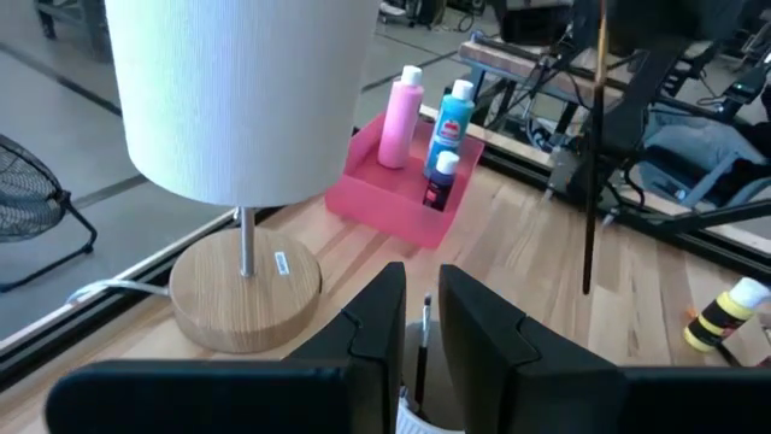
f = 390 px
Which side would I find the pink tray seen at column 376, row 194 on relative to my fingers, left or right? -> Left!
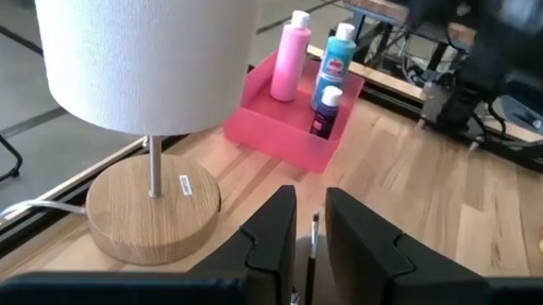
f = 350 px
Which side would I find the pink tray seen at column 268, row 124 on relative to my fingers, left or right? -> Left!
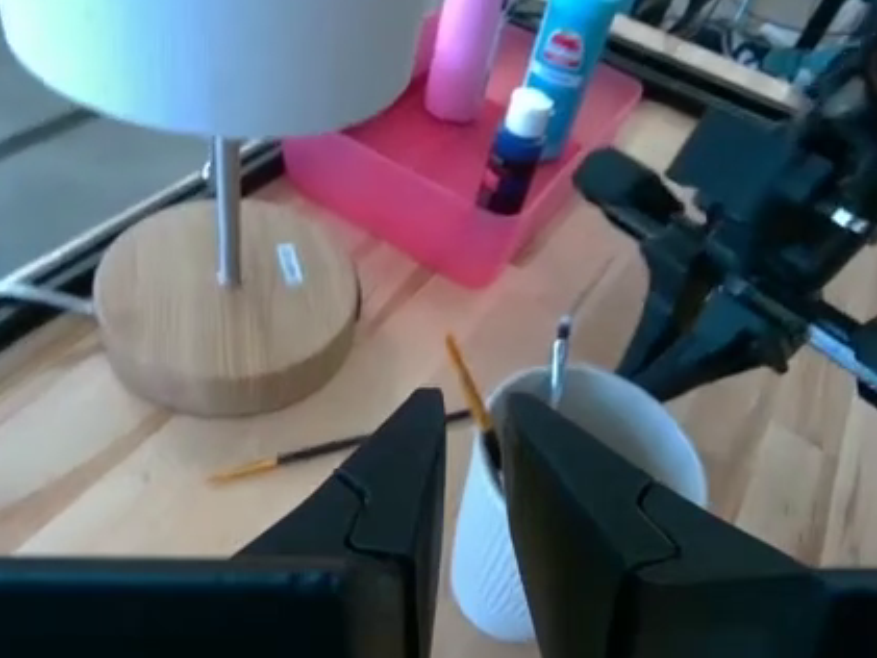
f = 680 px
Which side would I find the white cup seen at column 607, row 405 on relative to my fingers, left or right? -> Right!
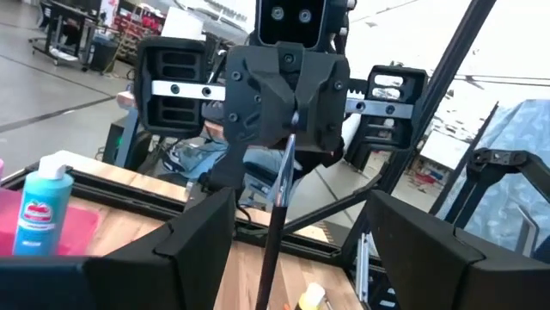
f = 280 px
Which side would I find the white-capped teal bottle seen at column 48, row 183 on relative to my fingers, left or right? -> Left!
